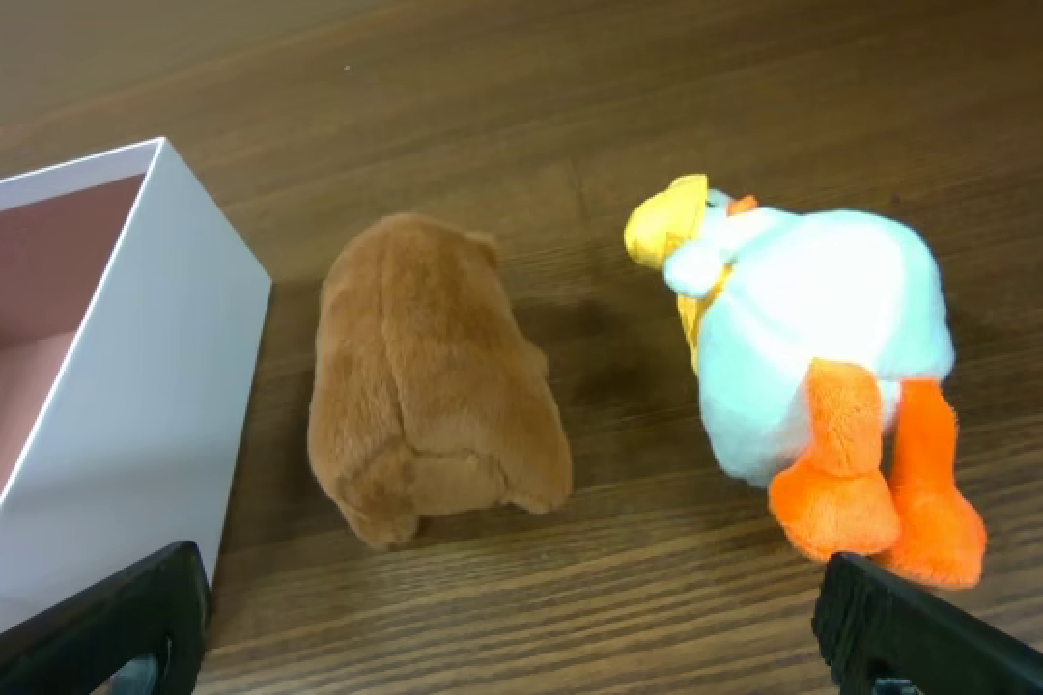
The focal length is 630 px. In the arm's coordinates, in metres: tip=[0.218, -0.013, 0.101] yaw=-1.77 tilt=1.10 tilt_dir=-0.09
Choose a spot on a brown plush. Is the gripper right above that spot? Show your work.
Brown plush: pixel (437, 433)
Spot straight below the gripper: below the image
Offset right in the image ~ -0.036 m
Offset up in the image ~ 0.058 m
Image right, in the arm's axes = (cos(yaw), sin(yaw)) = (cos(-1.77), sin(-1.77)) = (-0.198, -0.980)
Image up, in the arm's axes = (-sin(yaw), cos(yaw)) = (0.980, -0.198)
Move = offset right * image right + offset up * image up = -0.036 * (-0.198, -0.980) + 0.058 * (0.980, -0.198) = (0.064, 0.024) m
New position = tip + move = (0.218, -0.013) + (0.064, 0.024) = (0.282, 0.011) m
Length of the move = sqrt(0.064**2 + 0.024**2) = 0.068 m
Lined up (within 0.02 m)? 0.068 >= 0.02, so no
